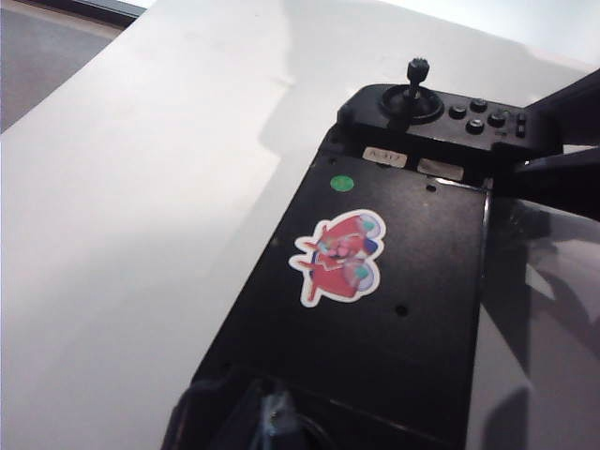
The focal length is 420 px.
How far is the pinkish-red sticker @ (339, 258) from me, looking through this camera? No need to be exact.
16cm
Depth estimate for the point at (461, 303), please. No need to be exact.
15cm
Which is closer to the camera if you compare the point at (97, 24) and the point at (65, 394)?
The point at (65, 394)
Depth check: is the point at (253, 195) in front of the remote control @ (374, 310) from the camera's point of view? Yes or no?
No
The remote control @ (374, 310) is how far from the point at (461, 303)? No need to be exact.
3cm
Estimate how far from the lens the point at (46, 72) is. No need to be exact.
131cm
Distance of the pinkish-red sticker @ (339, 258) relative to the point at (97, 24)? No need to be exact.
172cm
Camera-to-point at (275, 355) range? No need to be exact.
13cm
